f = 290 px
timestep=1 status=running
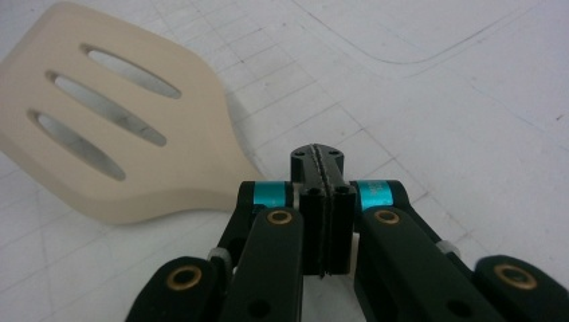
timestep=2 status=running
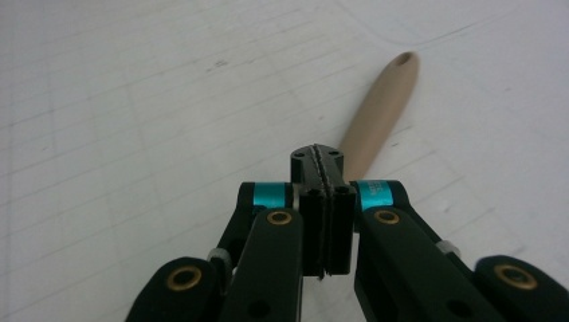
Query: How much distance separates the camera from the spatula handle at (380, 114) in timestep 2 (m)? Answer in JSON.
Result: {"estimate_m": 0.163}
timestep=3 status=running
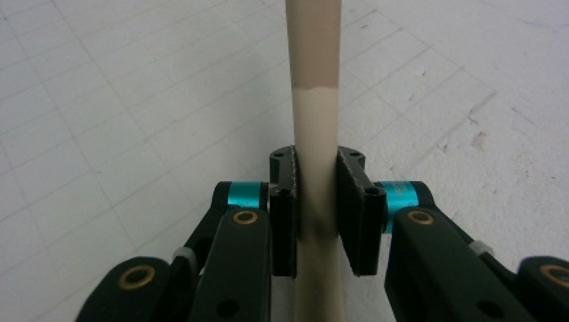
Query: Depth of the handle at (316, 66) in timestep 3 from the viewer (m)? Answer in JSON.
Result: {"estimate_m": 0.080}
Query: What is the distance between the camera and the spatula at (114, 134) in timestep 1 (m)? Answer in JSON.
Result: {"estimate_m": 0.103}
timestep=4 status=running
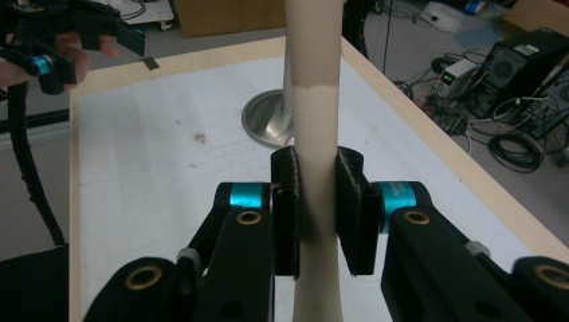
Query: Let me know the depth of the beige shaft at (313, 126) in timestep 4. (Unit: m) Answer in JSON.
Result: {"estimate_m": 0.085}
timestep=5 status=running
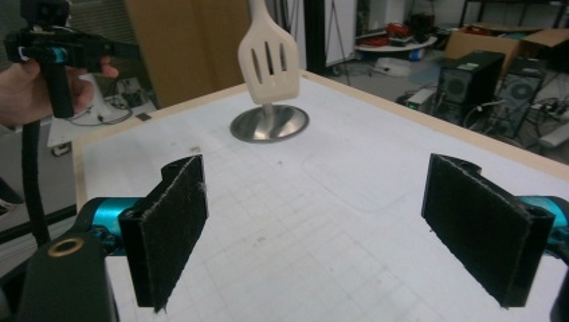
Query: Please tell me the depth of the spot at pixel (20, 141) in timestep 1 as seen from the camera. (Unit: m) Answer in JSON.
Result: {"estimate_m": 0.108}
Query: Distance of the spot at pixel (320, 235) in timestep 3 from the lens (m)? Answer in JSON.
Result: {"estimate_m": 0.085}
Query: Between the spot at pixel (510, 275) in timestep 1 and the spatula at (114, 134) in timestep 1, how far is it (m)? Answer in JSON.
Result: {"estimate_m": 0.117}
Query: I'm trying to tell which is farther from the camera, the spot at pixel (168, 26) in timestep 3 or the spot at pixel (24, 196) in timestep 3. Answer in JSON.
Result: {"estimate": "spot at pixel (168, 26) in timestep 3"}
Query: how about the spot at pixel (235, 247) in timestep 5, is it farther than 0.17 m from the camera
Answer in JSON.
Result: {"estimate": true}
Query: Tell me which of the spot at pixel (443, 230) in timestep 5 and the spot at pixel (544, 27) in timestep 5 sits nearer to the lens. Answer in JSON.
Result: {"estimate": "spot at pixel (443, 230) in timestep 5"}
